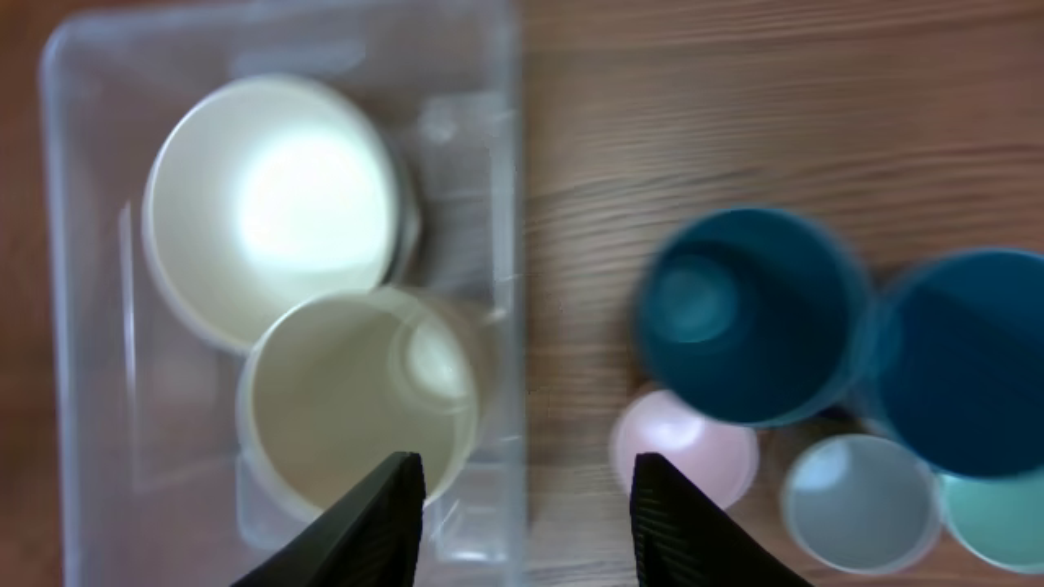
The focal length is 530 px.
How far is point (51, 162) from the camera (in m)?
0.30
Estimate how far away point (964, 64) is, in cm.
34.2
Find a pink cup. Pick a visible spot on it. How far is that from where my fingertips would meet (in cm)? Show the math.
Where the fingertips would meet: at (516, 485), depth ≈ 9.5 cm
Pink cup: at (708, 447), depth ≈ 33.3 cm
Forward = object depth - fingertip depth = 33.3 - 9.5 = 23.8 cm
Right of the fingertips ≈ 12.1 cm
Down from the fingertips ≈ 6.4 cm
Straight-line distance = √(forward² + right² + down²) = √(23.8² + 12.1² + 6.4²) = 27.5 cm
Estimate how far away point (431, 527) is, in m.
0.41
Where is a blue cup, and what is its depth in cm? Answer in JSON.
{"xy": [756, 286], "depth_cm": 33.5}
